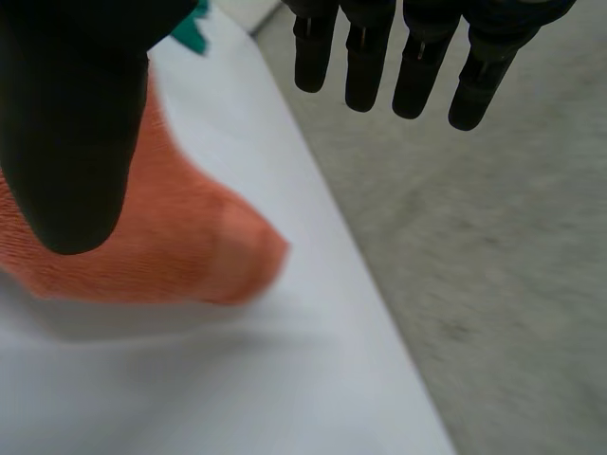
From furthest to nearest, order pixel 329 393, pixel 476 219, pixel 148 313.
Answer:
pixel 476 219, pixel 329 393, pixel 148 313

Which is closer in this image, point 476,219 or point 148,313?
point 148,313

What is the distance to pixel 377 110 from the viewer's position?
0.63m

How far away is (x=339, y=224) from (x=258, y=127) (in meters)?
0.19

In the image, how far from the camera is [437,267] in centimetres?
50.7

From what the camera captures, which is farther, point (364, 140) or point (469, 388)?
point (364, 140)

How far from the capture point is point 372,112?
63.3cm

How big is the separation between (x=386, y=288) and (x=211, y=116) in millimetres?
336

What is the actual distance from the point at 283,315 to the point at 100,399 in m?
0.17

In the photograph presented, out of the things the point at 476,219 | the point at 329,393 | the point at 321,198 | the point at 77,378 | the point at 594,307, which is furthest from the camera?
the point at 321,198

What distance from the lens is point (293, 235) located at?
42.4 centimetres

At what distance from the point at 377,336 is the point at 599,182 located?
31.1 cm

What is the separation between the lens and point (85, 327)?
0.18m

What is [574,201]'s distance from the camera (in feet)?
1.42

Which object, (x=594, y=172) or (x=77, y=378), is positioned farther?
(x=594, y=172)

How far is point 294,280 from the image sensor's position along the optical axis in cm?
36.6

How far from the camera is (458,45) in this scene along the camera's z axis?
0.57 m

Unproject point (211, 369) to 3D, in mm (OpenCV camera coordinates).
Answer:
(-53, 88, 226)

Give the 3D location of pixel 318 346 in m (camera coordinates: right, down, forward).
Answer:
(0.016, 0.109, 0.333)

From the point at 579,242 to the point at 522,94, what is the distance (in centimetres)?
21.0

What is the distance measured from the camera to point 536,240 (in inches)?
17.53

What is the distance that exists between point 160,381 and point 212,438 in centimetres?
4.2

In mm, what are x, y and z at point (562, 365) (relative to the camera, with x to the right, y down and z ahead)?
(285, 153, 402)
